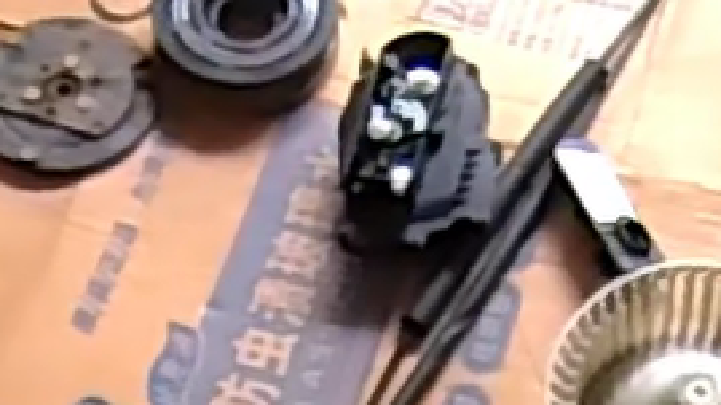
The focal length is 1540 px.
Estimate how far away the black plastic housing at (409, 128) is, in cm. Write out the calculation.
Endpoints: (418, 31), (418, 251)
Actual span ≈ 12.1 cm
Span in the image = 251 - 31 = 220 px
Distance from the camera = focal length · actual span / span in the image = 1540 · 12.1 / 220 = 84.7 cm
